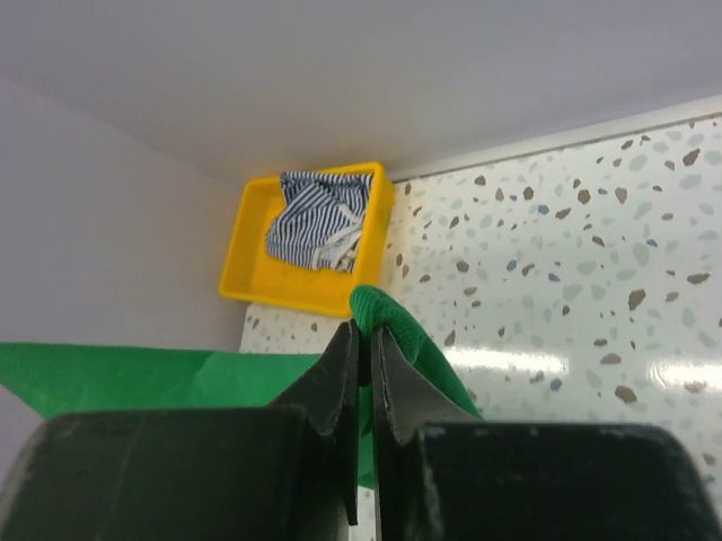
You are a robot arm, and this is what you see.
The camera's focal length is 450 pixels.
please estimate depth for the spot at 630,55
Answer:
Roughly 17 inches.
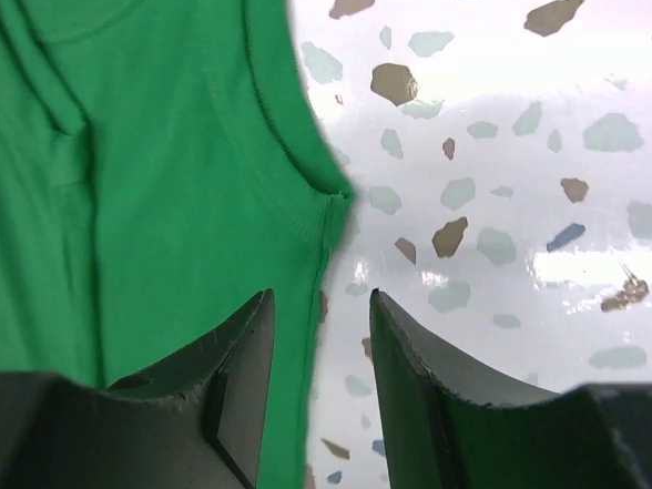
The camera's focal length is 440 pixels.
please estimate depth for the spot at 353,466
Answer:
Roughly 10 inches.
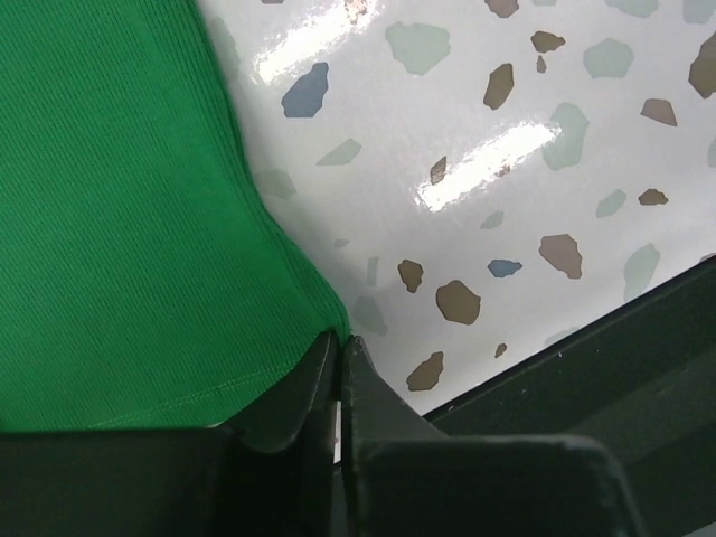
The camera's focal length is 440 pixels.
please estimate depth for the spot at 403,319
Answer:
Roughly 6 inches.
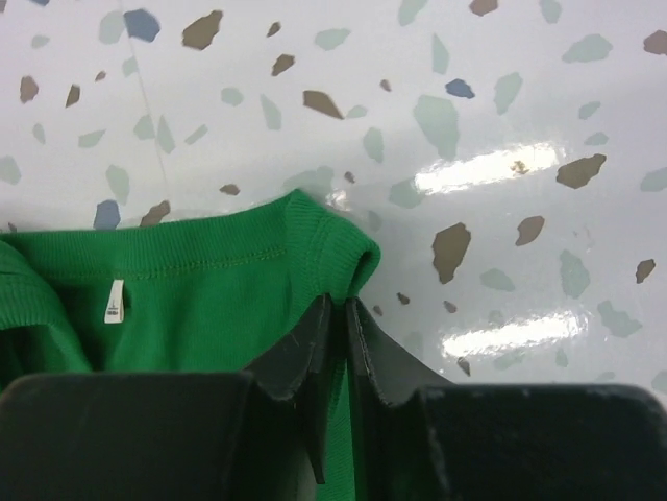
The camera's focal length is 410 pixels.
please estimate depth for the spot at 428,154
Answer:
Roughly 6 inches.
